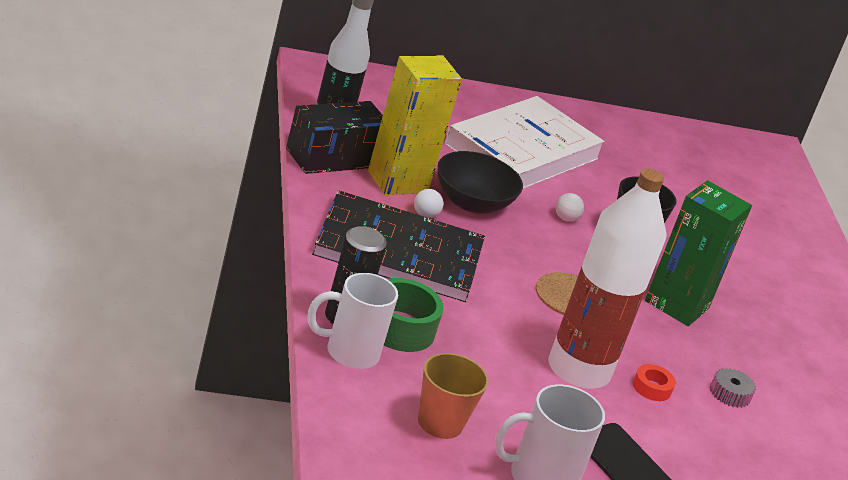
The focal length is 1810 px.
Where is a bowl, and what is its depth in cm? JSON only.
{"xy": [478, 181], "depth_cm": 271.6}
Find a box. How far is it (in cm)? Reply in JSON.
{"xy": [414, 124], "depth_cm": 258.0}
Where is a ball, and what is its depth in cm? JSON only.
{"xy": [428, 203], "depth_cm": 259.0}
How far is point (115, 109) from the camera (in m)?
4.052
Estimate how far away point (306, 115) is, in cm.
262.0
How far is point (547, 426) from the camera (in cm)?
212.1
